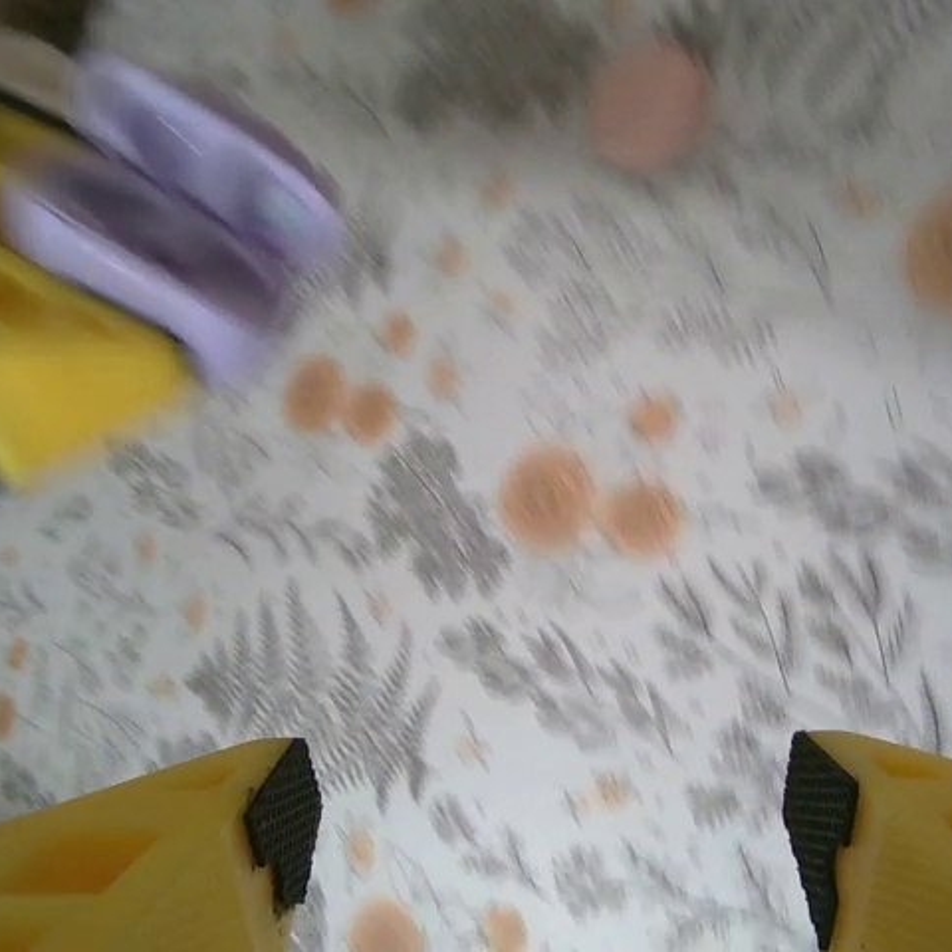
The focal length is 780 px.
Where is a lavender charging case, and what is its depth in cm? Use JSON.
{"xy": [191, 223], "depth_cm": 13.9}
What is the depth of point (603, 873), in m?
0.271
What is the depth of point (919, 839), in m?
0.065
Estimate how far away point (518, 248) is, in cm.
33.7
